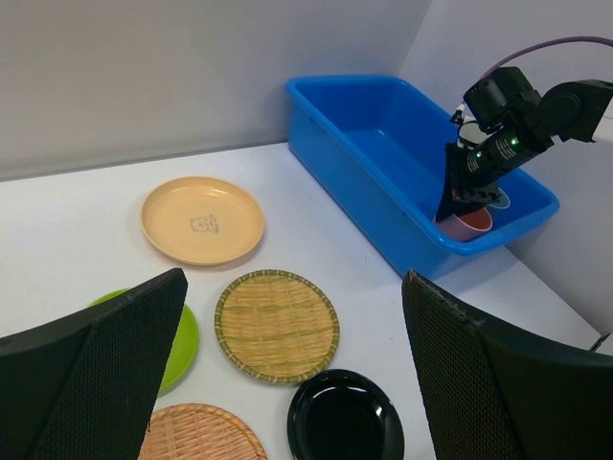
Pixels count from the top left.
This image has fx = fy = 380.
* **the orange plate breadth:** 0.20 metres
* **closer to viewer the plastic bin vs the orange plate:** The orange plate
